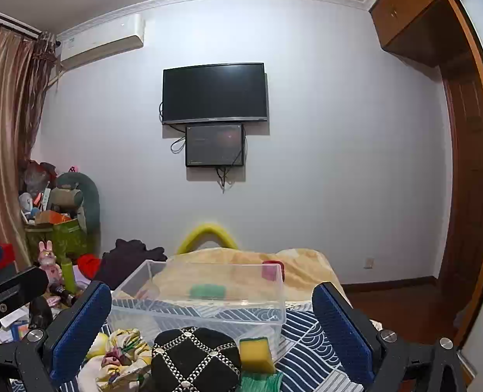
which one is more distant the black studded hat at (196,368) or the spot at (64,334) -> black studded hat at (196,368)
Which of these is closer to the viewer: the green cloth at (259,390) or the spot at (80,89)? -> green cloth at (259,390)
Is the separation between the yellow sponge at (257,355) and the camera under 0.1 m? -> No.
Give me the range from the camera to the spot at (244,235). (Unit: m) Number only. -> 1.69
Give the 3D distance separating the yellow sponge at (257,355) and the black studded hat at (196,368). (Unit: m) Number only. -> 0.07
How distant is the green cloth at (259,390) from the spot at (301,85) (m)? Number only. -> 1.75
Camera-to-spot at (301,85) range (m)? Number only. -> 1.57
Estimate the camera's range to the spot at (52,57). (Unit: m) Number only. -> 1.46
